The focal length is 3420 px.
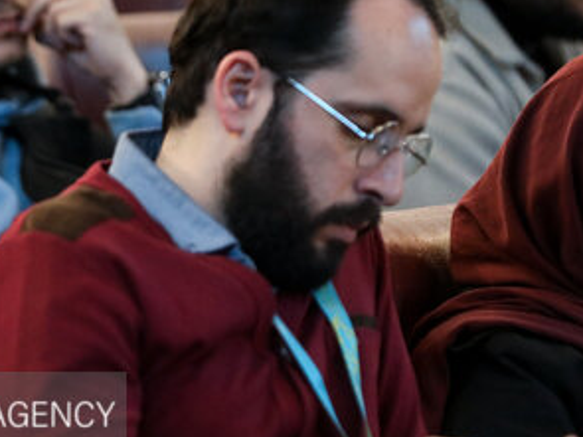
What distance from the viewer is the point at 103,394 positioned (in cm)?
267

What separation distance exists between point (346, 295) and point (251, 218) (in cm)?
28

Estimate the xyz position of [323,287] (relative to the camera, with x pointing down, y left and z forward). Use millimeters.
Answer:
(64, -29, 3147)

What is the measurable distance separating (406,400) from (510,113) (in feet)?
5.29

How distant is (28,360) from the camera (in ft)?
8.73

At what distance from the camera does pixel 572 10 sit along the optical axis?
16.5ft

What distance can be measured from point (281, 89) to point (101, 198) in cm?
19

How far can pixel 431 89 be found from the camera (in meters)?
3.04

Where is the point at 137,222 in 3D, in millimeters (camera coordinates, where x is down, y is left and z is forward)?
(3, 131, 2903)

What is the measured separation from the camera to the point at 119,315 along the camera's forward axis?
273 cm

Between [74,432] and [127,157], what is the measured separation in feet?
1.60

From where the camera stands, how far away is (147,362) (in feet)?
9.24

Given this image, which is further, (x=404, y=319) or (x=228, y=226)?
(x=404, y=319)

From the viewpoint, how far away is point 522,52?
5.08m

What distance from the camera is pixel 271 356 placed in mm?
2978

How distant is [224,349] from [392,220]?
86 centimetres

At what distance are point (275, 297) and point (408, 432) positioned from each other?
254mm

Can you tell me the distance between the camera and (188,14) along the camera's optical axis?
316cm

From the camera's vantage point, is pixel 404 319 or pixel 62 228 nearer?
pixel 62 228

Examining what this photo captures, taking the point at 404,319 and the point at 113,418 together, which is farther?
the point at 404,319

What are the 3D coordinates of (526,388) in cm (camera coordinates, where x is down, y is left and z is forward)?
(16, -23, 329)
